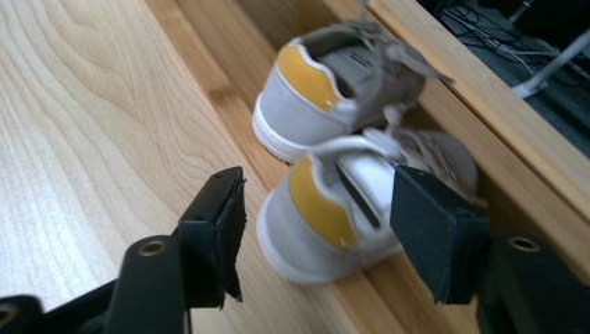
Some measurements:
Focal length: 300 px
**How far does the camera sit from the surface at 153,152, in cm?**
Around 20.4 centimeters.

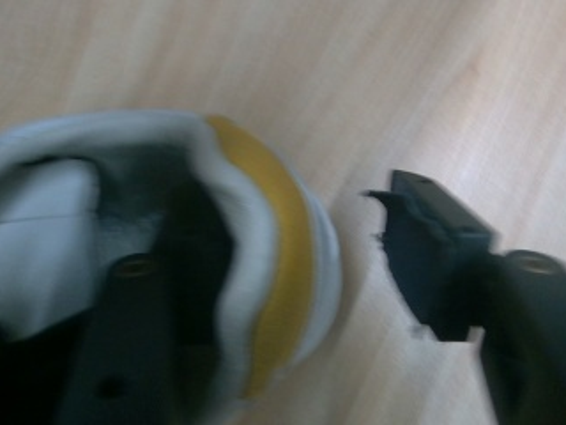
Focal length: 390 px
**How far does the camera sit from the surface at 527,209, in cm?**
Around 13.0 centimeters.

